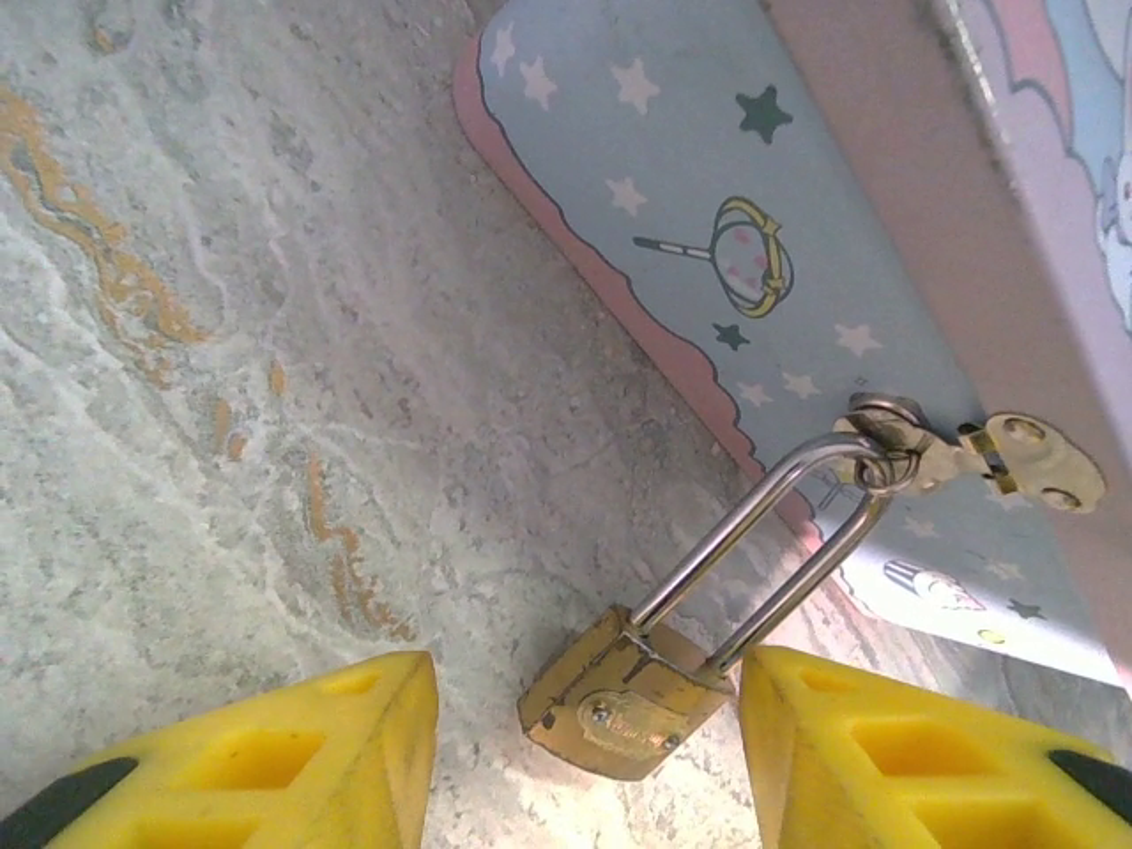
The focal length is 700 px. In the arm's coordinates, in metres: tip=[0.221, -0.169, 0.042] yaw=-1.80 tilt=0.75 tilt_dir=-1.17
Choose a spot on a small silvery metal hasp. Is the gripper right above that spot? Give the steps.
Small silvery metal hasp: pixel (991, 451)
Where the gripper would land: (475, 628)
Offset right in the image ≈ 0.050 m
Offset up in the image ≈ 0.031 m
Image right, in the arm's axes = (cos(yaw), sin(yaw)) = (cos(-1.80), sin(-1.80)) = (-0.227, -0.974)
Image up, in the arm's axes = (-sin(yaw), cos(yaw)) = (0.974, -0.227)
Move = offset right * image right + offset up * image up = 0.050 * (-0.227, -0.974) + 0.031 * (0.974, -0.227) = (0.019, -0.056) m
Goal = tip + move = (0.221, -0.169) + (0.019, -0.056) = (0.240, -0.225) m
Length of the move = sqrt(0.019^2 + (-0.056)^2) = 0.059 m
Lined up (within 0.02 m)? 0.059 >= 0.02, so no
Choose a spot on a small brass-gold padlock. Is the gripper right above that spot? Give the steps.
Small brass-gold padlock: pixel (619, 699)
Where the gripper would land: (475, 628)
Offset right in the image ≈ 0.018 m
Offset up in the image ≈ -0.010 m
Image right, in the arm's axes = (cos(yaw), sin(yaw)) = (cos(-1.80), sin(-1.80)) = (-0.227, -0.974)
Image up, in the arm's axes = (-sin(yaw), cos(yaw)) = (0.974, -0.227)
Move = offset right * image right + offset up * image up = 0.018 * (-0.227, -0.974) + (-0.010) * (0.974, -0.227) = (-0.014, -0.015) m
Goal = tip + move = (0.221, -0.169) + (-0.014, -0.015) = (0.207, -0.184) m
Length of the move = sqrt((-0.014)^2 + (-0.015)^2) = 0.021 m
Lined up (within 0.02 m)? 0.021 >= 0.02, so no
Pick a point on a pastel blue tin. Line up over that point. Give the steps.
Pastel blue tin: pixel (708, 195)
Where the gripper would land: (475, 628)
Offset right in the image ≈ 0.014 m
Offset up in the image ≈ 0.066 m
Image right, in the arm's axes = (cos(yaw), sin(yaw)) = (cos(-1.80), sin(-1.80)) = (-0.227, -0.974)
Image up, in the arm's axes = (-sin(yaw), cos(yaw)) = (0.974, -0.227)
Move = offset right * image right + offset up * image up = 0.014 * (-0.227, -0.974) + 0.066 * (0.974, -0.227) = (0.061, -0.029) m
Goal = tip + move = (0.221, -0.169) + (0.061, -0.029) = (0.282, -0.198) m
Length of the move = sqrt(0.061^2 + (-0.029)^2) = 0.068 m
Lined up before moving (within 0.02 m)? 0.068 >= 0.02, so no
